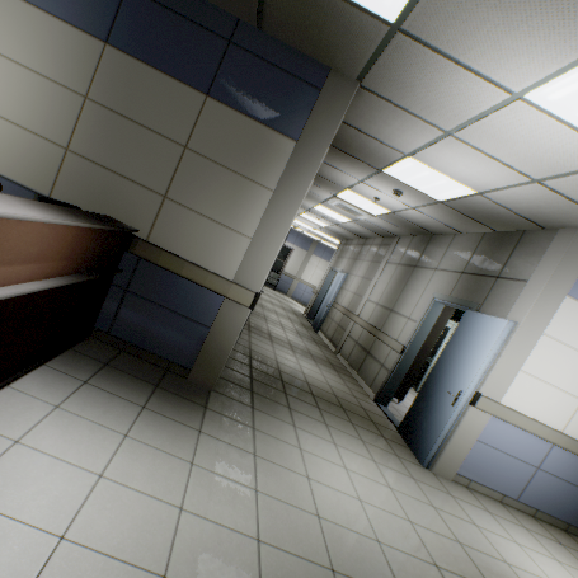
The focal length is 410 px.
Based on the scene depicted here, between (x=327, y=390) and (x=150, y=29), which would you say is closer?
(x=150, y=29)

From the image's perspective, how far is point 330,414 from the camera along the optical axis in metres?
5.37

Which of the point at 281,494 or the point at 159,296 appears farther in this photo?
the point at 159,296

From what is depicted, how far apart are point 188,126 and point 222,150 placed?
0.38 m

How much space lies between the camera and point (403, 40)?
314 cm

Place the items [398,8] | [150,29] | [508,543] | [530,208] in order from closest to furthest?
[398,8], [150,29], [508,543], [530,208]

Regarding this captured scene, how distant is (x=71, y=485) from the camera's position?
196 cm

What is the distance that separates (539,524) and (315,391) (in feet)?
10.5

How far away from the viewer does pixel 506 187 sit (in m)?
4.81

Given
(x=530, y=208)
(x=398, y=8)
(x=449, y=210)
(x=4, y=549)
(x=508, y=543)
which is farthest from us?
(x=449, y=210)

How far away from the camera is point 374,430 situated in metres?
5.65

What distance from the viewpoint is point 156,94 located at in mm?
3847

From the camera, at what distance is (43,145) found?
3.77m

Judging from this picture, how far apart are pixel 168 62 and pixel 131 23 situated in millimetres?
449

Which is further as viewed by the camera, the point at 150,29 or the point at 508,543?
the point at 508,543

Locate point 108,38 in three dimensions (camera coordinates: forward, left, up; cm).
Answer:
(375, 165, 224)

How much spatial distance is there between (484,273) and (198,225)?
4.34 metres

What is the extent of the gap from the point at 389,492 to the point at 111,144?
14.0ft

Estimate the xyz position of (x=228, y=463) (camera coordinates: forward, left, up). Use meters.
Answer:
(2.94, 0.47, -1.32)

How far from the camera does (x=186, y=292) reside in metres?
4.06

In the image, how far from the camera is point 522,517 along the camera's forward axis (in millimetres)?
5086

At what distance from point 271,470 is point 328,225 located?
11.6 meters

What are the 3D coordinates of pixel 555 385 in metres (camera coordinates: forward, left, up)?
(5.16, -3.19, -1.20)
